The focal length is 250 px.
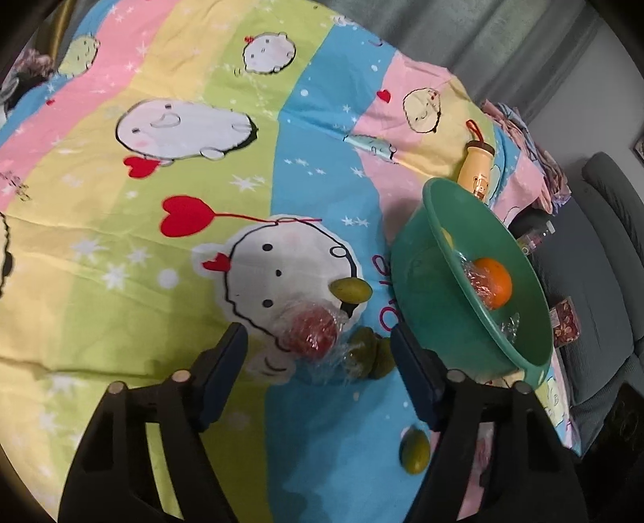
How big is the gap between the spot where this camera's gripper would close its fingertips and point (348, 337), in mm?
32

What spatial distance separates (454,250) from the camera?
0.276 metres

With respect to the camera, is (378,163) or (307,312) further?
(378,163)

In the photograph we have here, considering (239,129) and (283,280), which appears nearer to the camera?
(283,280)

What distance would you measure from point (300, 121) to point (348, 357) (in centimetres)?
34.6

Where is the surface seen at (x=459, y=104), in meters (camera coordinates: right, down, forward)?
(0.282, -0.327, 0.374)

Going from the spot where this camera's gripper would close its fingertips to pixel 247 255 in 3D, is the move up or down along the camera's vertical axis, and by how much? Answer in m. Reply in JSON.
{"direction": "up", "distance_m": 0.040}

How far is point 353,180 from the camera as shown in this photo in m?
0.277

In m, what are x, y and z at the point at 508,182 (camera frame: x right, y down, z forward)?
(0.503, -0.219, 0.505)

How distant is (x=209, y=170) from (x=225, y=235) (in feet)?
0.237

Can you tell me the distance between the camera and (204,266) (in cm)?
13.9

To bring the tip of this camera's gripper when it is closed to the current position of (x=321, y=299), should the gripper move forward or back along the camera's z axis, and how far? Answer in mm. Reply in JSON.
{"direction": "forward", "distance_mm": 34}

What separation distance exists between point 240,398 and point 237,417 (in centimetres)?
1.1

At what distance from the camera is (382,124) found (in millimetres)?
358

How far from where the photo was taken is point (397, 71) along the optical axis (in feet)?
1.041

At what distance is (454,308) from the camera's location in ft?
0.444

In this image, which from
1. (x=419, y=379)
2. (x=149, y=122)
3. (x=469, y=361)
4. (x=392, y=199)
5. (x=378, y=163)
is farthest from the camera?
(x=378, y=163)

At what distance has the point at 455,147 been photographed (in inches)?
16.13

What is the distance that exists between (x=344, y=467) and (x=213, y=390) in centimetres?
9.5

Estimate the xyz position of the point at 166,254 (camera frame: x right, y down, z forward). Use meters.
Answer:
(-0.096, -0.005, 0.130)

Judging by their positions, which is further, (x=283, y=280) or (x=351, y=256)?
(x=351, y=256)

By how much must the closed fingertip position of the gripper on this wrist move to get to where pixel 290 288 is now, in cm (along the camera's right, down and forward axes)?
(-2.1, -1.8, 2.8)

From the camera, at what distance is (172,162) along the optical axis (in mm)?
170

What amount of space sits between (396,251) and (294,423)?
0.150m

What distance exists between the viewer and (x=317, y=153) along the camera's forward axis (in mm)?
284

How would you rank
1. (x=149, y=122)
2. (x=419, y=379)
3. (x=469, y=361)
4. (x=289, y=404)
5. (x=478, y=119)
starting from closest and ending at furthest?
(x=419, y=379) → (x=289, y=404) → (x=469, y=361) → (x=149, y=122) → (x=478, y=119)

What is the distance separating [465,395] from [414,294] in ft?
0.363
